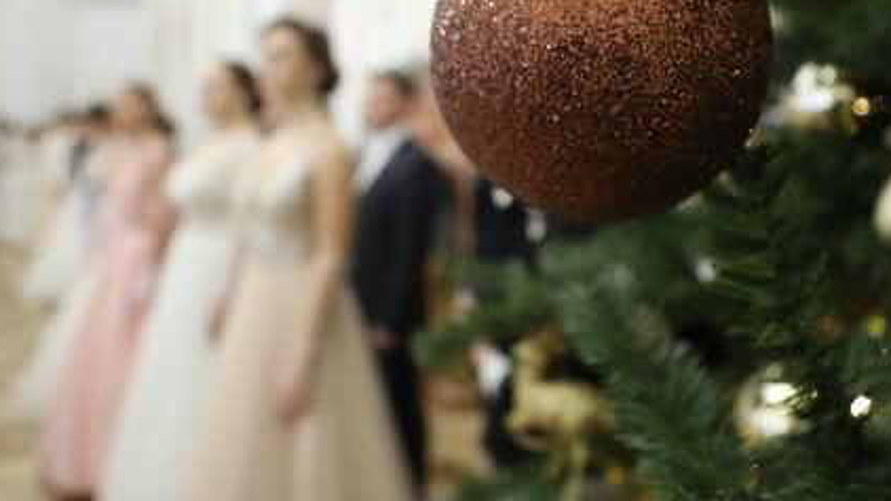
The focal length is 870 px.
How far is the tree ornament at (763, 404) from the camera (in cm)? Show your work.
Edges: (768, 366), (768, 442)
Real size: about 8.6 cm
Apparent size = 442 - 366 = 76 px
Distance from the camera = focal length * real size / apparent size = 870 * 8.6 / 76 = 98.4 cm
